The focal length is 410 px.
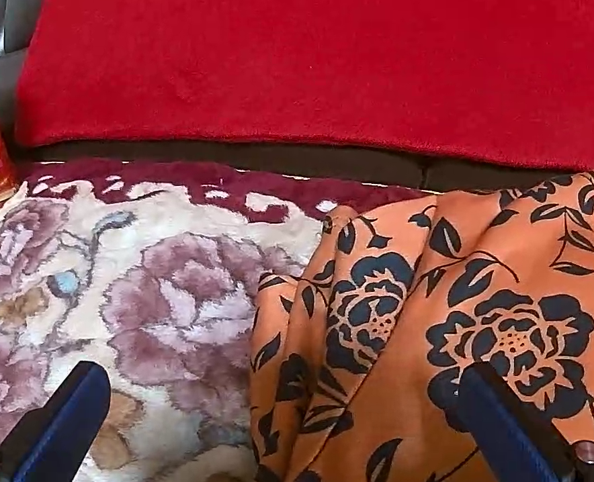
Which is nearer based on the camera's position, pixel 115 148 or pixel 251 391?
pixel 251 391

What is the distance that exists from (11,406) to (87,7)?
0.489 m

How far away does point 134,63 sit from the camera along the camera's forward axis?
425mm

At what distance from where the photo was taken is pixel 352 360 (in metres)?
0.178

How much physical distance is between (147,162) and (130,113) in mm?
67

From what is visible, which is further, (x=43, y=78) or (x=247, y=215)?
(x=43, y=78)

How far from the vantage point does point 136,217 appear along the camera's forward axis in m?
0.325

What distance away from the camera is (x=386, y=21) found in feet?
1.225

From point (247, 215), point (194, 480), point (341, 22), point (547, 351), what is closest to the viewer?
point (547, 351)

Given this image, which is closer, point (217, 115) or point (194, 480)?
point (194, 480)

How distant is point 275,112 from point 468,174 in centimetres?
20.4

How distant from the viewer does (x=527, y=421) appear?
7.6cm

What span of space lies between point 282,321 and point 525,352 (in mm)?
131

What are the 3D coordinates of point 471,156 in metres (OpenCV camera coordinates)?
(0.171, -0.083, 0.375)

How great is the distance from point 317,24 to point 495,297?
0.332 meters

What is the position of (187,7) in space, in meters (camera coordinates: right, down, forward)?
(-0.122, -0.267, 0.409)

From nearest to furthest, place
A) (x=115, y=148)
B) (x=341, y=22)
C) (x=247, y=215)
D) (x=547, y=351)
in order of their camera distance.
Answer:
(x=547, y=351) < (x=247, y=215) < (x=341, y=22) < (x=115, y=148)

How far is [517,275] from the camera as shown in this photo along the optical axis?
0.186 meters

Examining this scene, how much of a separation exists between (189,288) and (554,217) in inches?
9.11

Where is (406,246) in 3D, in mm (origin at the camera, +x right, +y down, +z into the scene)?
(59, 3, 221)

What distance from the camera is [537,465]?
0.208ft

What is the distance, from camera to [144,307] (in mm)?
251

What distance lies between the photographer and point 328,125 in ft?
1.308
